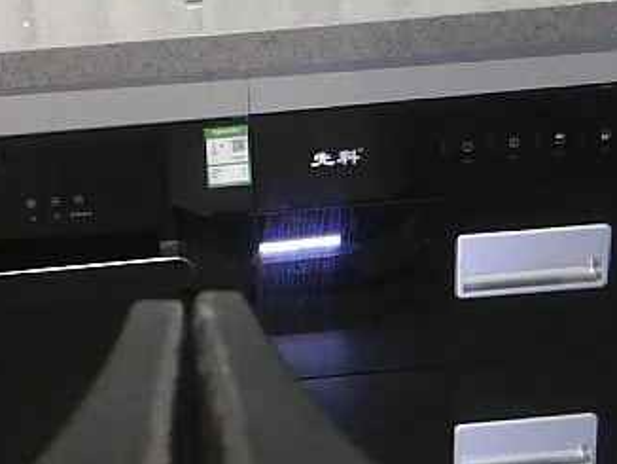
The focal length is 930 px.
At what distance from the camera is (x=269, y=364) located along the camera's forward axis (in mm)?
102

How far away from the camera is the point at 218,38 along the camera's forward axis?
2.926 ft

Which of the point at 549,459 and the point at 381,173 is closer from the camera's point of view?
the point at 381,173

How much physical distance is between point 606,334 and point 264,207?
0.414m

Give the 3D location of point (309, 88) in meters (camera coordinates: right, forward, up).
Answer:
(0.002, 0.941, 0.142)

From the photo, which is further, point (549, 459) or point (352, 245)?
point (549, 459)

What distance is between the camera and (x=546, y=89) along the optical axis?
3.234 ft

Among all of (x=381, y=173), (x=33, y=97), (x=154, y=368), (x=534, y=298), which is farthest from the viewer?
(x=534, y=298)

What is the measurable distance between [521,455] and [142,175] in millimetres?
559

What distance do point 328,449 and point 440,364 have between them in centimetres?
103.8

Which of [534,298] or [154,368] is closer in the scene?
[154,368]

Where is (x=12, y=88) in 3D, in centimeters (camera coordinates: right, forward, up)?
(-28.5, 88.3, 13.7)

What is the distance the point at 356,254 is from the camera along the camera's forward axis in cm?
103.1

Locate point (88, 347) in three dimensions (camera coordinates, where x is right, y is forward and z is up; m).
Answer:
(-0.237, 1.020, -0.125)

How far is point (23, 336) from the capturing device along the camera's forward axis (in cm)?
99.9

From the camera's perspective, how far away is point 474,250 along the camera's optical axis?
1052 mm

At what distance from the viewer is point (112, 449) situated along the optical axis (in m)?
0.084

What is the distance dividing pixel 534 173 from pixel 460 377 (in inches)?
9.85

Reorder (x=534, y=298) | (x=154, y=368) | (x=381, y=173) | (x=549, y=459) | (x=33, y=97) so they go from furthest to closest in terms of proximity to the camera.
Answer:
1. (x=549, y=459)
2. (x=534, y=298)
3. (x=381, y=173)
4. (x=33, y=97)
5. (x=154, y=368)

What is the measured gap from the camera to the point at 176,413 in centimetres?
9.7

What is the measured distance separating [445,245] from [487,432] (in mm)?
247

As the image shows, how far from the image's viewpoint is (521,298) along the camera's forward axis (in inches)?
42.79

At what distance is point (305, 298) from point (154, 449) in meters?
0.961
